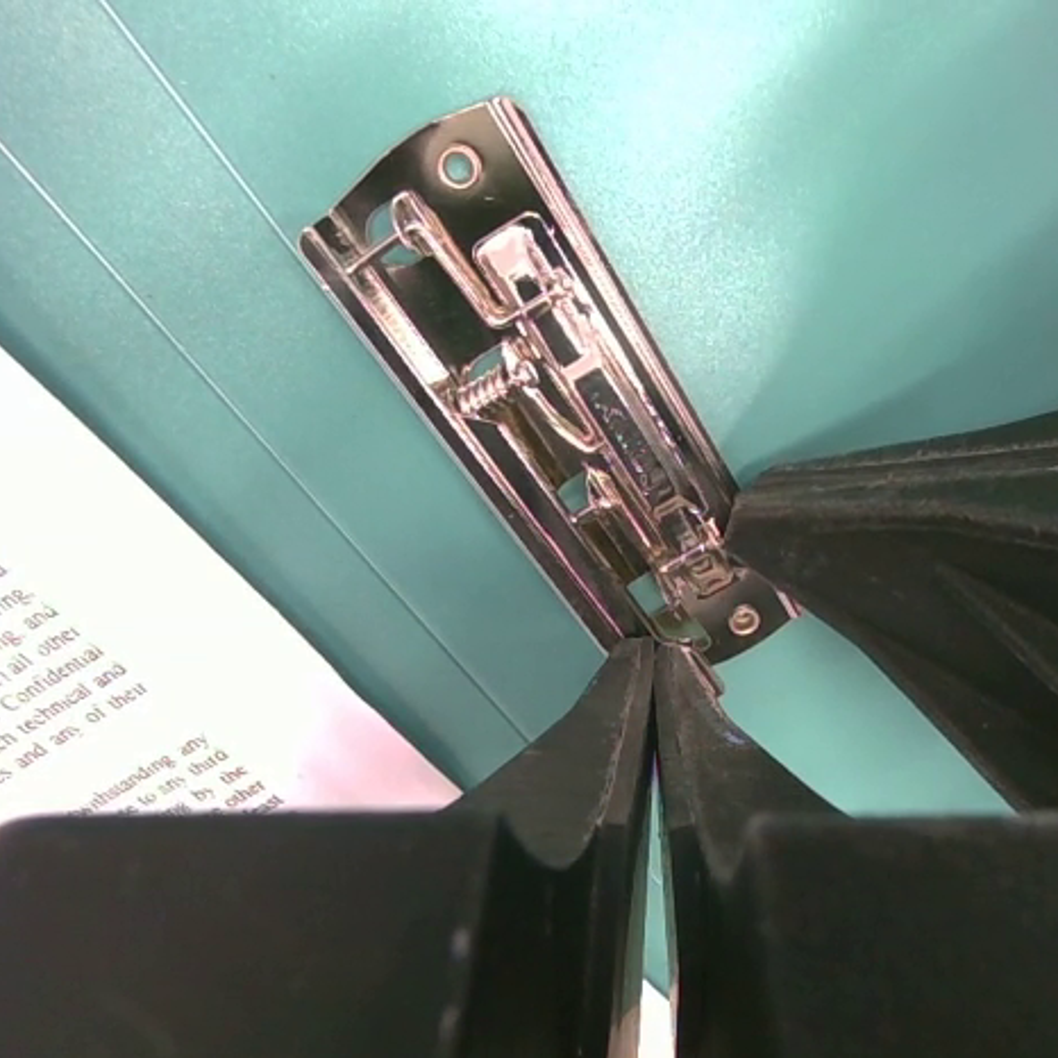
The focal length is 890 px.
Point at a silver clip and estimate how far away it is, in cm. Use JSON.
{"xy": [459, 259], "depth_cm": 12.4}
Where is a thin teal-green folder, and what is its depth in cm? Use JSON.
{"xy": [888, 221], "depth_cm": 13.6}
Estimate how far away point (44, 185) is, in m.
0.110
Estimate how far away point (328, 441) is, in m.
0.131
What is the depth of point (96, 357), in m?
0.120
